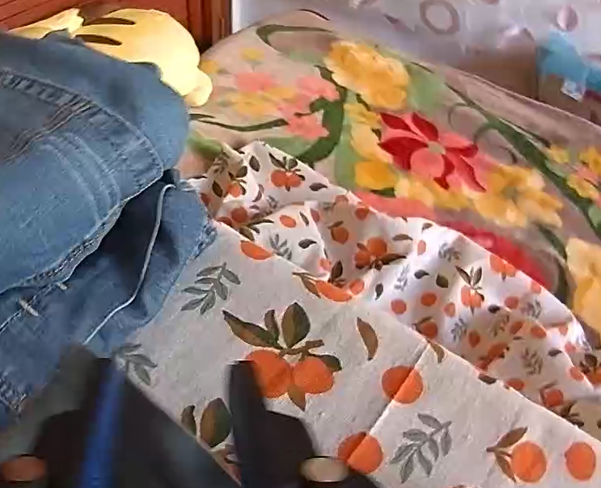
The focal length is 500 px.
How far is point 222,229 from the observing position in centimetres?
29.5

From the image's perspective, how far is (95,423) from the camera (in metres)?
0.084

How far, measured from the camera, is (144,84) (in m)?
0.218

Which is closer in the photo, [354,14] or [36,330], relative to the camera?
[36,330]

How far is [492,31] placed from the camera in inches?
64.22

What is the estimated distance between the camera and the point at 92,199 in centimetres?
19.6

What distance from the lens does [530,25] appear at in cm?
154.7

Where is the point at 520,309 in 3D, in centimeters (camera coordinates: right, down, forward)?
(29.0, 8.1, 60.5)

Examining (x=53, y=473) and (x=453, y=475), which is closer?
(x=53, y=473)

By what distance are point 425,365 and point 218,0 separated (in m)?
1.140

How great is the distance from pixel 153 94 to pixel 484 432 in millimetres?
224

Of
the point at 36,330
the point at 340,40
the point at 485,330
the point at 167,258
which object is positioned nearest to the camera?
the point at 36,330

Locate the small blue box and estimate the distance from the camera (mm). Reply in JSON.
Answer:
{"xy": [576, 78], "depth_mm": 1447}

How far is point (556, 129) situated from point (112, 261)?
1.065m

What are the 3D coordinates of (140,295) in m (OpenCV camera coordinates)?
(-0.073, 0.024, 0.221)

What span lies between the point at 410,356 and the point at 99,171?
172 millimetres

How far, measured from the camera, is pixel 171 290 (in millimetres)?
260

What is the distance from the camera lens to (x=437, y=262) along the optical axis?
0.620 meters
